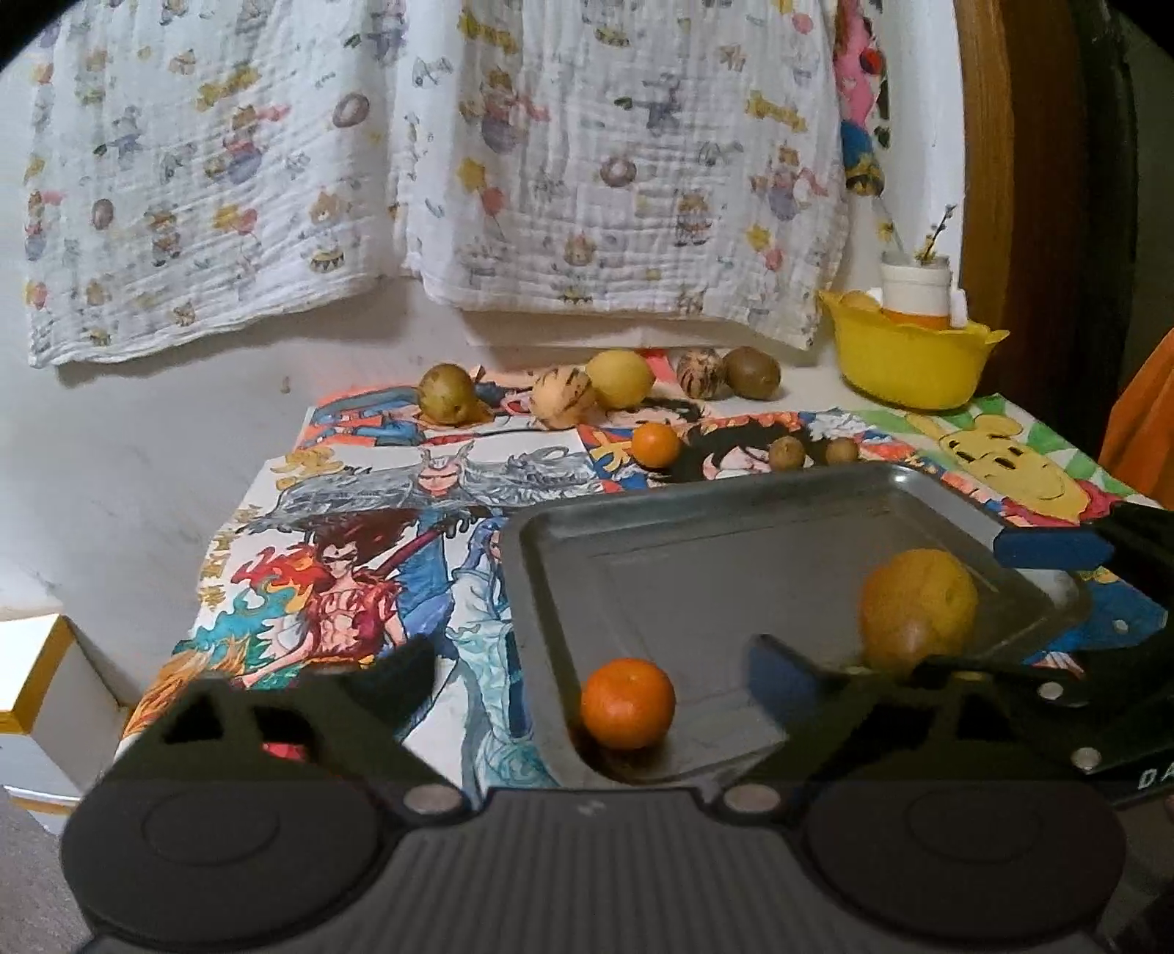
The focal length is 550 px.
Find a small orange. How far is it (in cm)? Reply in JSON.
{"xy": [629, 700], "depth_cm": 17.4}
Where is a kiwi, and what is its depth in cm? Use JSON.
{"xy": [752, 372], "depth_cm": 49.9}
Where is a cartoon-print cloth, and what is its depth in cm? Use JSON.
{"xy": [230, 164], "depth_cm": 36.4}
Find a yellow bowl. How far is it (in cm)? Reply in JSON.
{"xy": [910, 365], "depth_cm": 45.8}
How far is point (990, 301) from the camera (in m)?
0.492
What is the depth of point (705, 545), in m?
0.302
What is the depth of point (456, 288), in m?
0.437
